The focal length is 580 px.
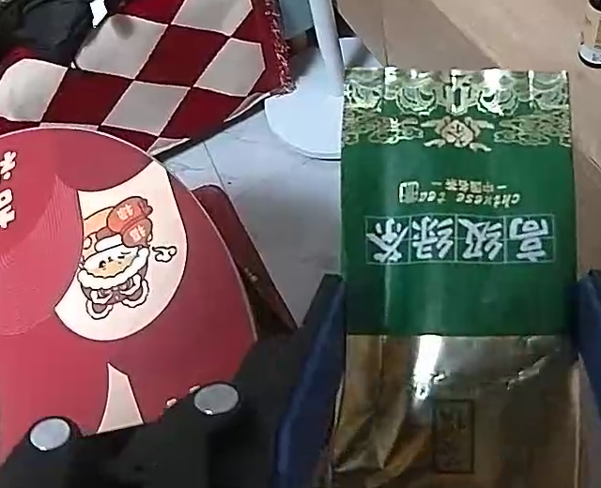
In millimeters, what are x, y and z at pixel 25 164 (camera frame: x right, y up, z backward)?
(-307, 71, -582)

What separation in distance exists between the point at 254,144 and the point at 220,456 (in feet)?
3.445

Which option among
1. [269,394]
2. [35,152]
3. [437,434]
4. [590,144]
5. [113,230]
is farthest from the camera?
[35,152]

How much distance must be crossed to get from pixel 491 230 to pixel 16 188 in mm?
572

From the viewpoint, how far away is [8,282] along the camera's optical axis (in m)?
0.515

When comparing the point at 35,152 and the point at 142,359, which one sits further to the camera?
the point at 35,152

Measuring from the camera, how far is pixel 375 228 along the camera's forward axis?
12.5 cm

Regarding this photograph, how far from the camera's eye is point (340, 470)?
12.4 centimetres

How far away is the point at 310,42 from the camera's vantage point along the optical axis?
112.2 centimetres

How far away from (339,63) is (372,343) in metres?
0.945

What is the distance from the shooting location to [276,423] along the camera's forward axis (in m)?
0.085

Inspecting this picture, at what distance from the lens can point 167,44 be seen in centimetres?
91.2

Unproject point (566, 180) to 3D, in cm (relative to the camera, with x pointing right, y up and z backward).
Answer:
(5.7, 1.3, -11.5)

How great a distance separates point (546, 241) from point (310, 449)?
66 mm

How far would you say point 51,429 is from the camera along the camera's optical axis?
84mm

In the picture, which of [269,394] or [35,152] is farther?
[35,152]

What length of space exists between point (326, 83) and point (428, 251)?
1.018 m

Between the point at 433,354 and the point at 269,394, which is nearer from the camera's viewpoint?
the point at 269,394

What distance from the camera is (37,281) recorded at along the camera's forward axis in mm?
508

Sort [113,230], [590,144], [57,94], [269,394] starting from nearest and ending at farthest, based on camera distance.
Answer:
[269,394]
[590,144]
[113,230]
[57,94]

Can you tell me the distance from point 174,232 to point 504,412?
0.415 metres

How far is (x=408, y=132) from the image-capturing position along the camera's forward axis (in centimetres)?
12.5

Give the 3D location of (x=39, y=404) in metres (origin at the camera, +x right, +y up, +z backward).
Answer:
(-0.231, -0.142, -0.450)
